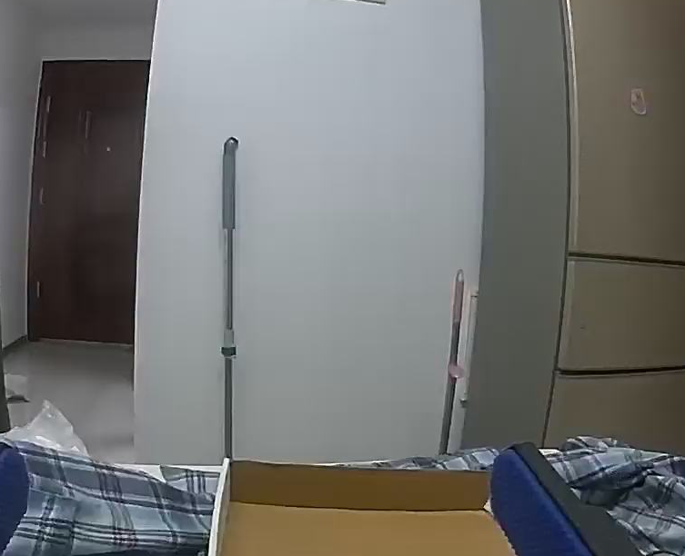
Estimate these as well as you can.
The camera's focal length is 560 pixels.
Seen from the camera, the spot at pixel (155,505) lies at a depth of 36.5 cm.
The camera is separated from the spot at pixel (562,25) by 109.8 cm.
The spot at pixel (144,485) is at a depth of 37.5 cm.
Of the spot at pixel (164,260) and the spot at pixel (427,493), nearest the camera position is the spot at pixel (427,493).
The range from the camera to the spot at pixel (642,130) is 111.8 cm.
The spot at pixel (304,397) has a depth from the camera of 151.4 cm.
